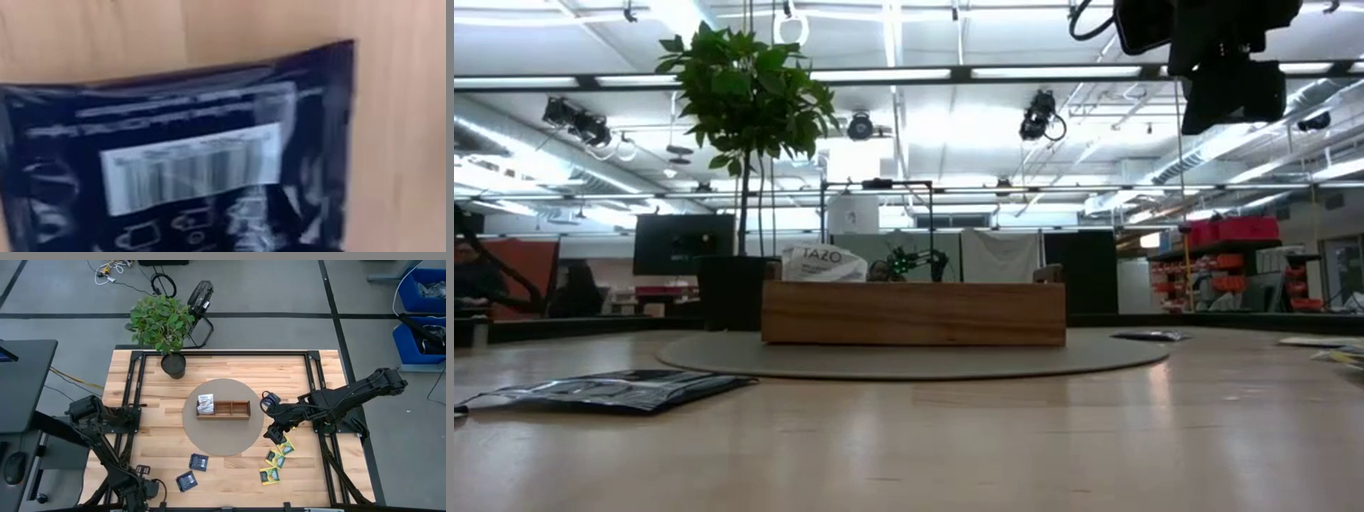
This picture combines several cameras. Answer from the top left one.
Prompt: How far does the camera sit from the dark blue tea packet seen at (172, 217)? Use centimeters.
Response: It's 9 centimeters away.

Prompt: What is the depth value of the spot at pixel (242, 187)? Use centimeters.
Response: Around 9 centimeters.

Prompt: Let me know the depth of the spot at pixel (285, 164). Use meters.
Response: I'd estimate 0.09 meters.

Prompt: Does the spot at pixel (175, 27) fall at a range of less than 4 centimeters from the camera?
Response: no

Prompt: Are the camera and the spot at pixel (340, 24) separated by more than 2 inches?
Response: yes

